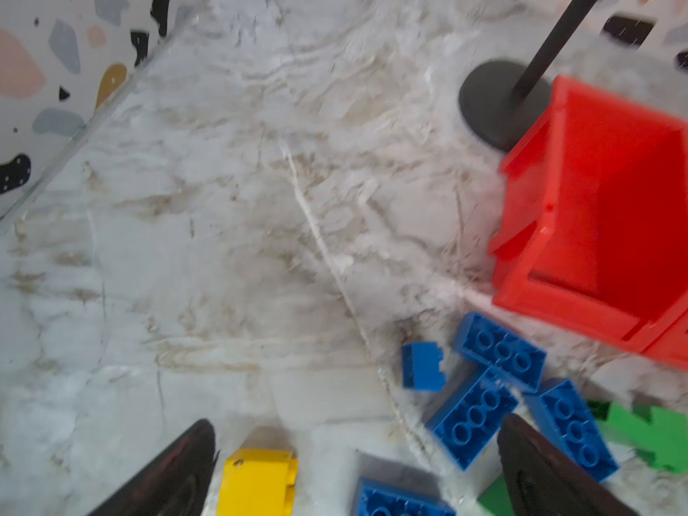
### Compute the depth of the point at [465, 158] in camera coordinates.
Depth: 302 mm.

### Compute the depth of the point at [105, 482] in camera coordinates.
Depth: 193 mm.

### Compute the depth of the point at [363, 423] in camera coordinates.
Depth: 213 mm.

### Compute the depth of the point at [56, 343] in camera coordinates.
Depth: 220 mm.

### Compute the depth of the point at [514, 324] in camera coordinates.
Depth: 246 mm.

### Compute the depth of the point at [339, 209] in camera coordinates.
Depth: 272 mm.

